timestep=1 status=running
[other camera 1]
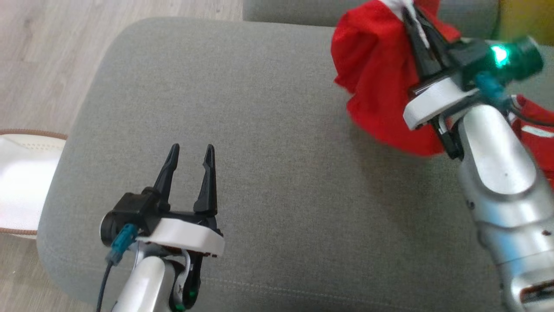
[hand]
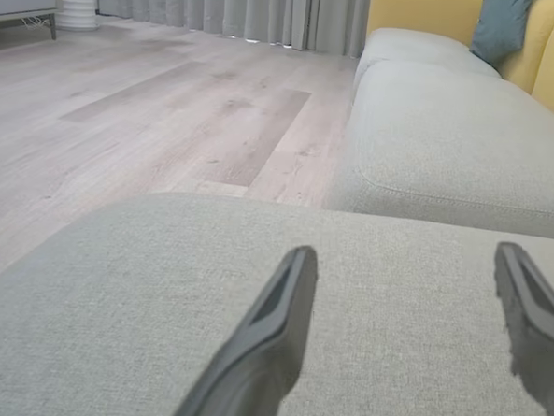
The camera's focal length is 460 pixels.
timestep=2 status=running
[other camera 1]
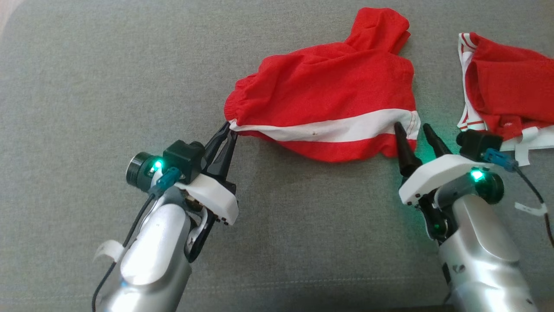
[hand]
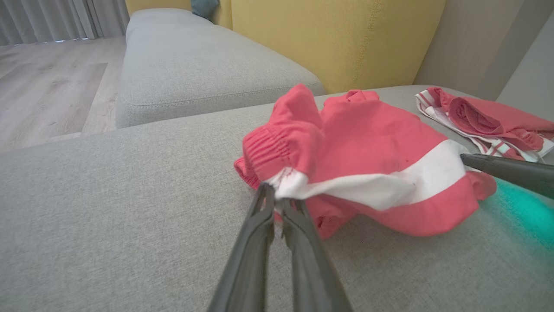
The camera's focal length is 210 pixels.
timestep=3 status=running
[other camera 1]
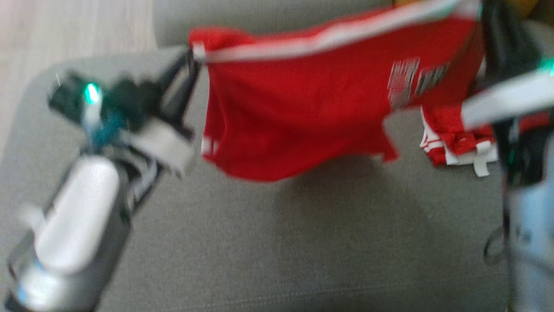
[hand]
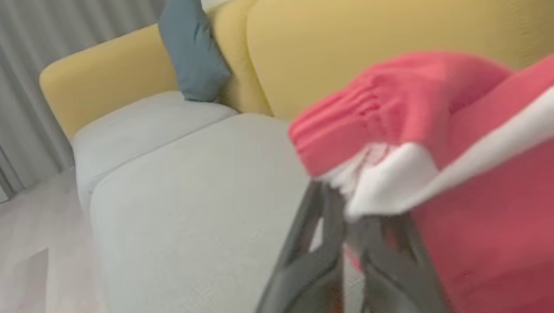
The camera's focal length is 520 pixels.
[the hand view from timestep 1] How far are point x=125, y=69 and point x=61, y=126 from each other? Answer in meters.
0.89 m.
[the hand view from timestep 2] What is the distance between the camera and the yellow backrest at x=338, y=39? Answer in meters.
0.60 m.
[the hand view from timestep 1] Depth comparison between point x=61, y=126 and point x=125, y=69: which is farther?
Point x=125, y=69.
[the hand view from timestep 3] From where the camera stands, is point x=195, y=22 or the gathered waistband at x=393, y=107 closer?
The gathered waistband at x=393, y=107.
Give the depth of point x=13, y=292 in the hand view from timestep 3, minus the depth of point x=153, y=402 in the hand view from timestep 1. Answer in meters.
1.72 m.
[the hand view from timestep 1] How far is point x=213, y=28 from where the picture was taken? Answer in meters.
3.78 m.
